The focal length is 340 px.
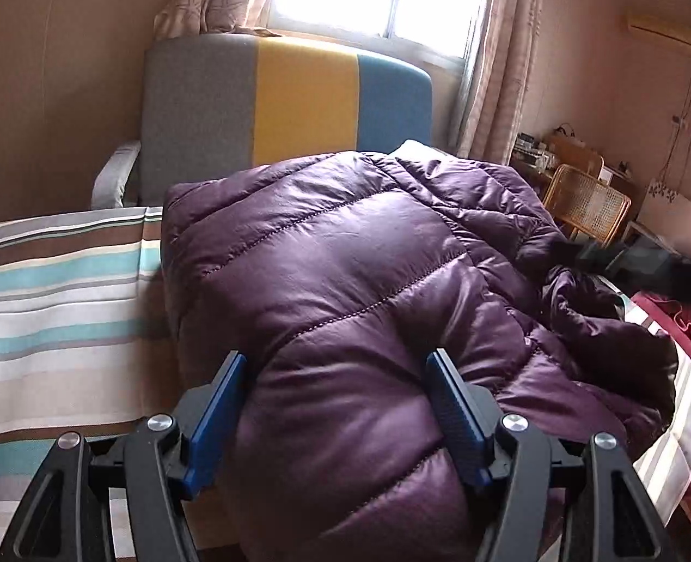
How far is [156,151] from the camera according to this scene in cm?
85.2

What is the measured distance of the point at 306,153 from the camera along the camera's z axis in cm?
107.8

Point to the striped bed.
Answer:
(10, 303)

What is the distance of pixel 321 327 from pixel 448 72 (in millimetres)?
1778

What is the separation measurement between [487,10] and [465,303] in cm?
177.1

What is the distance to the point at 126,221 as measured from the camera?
0.35 m

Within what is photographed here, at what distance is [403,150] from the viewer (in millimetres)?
1041

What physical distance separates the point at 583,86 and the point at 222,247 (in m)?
2.69

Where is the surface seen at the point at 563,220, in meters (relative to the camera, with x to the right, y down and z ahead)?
(1.082, -0.292, 1.394)

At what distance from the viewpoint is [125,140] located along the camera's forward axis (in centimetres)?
103.0

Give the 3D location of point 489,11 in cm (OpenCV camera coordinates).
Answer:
(71.1, -129.6, 111.9)

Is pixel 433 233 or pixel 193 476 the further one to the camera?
pixel 433 233

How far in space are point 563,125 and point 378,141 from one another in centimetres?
163.0

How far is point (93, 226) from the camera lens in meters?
0.33

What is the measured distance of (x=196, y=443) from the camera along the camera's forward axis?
0.07m

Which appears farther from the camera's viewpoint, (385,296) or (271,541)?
(385,296)

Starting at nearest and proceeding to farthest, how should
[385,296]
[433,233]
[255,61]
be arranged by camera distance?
[385,296], [433,233], [255,61]

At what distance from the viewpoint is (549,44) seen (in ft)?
4.62
